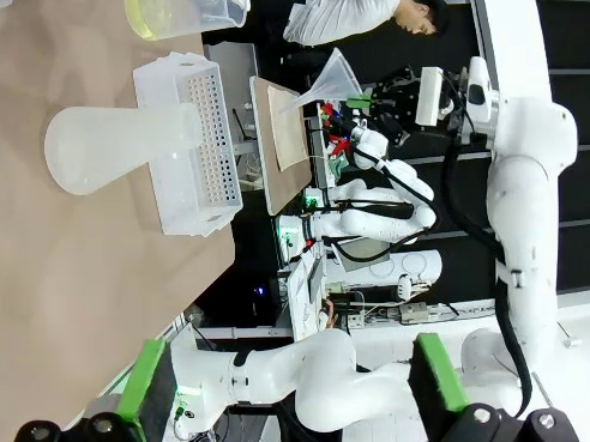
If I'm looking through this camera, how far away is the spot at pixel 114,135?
approx. 19.9 in
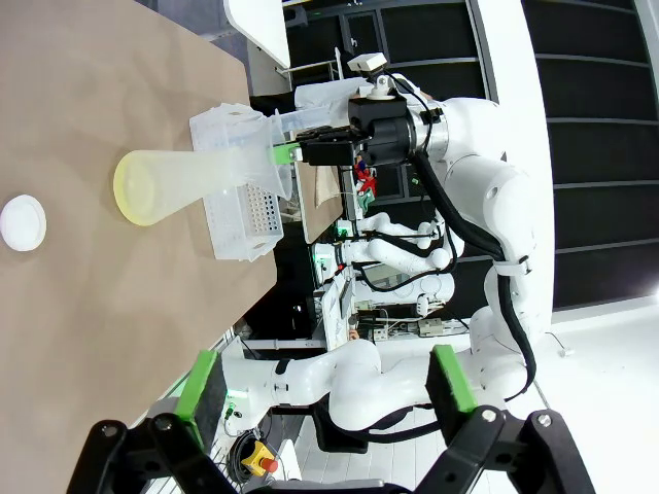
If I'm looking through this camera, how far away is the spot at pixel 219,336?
approx. 25.7 in
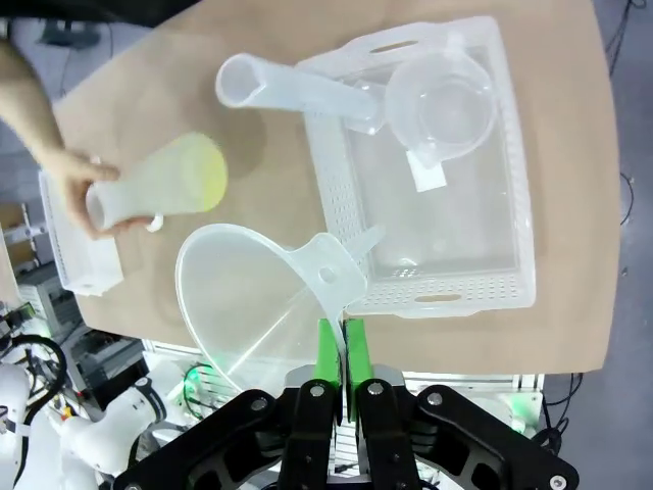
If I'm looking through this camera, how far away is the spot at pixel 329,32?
approx. 16.3 in
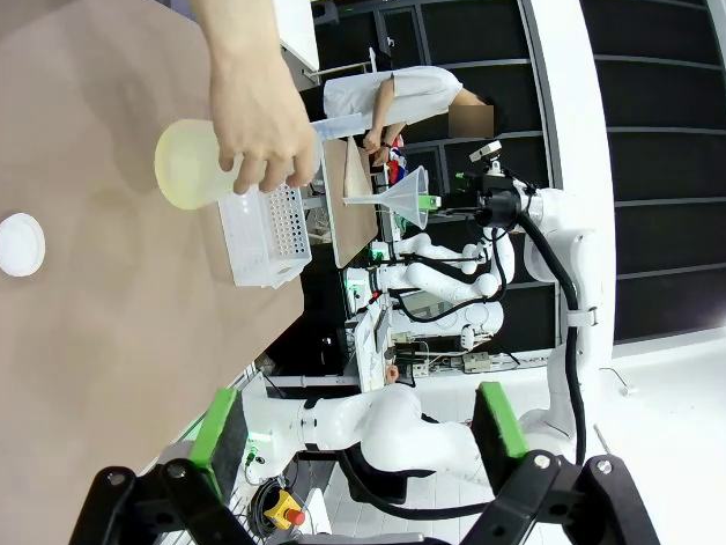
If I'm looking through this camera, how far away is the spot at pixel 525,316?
approx. 190.1 in
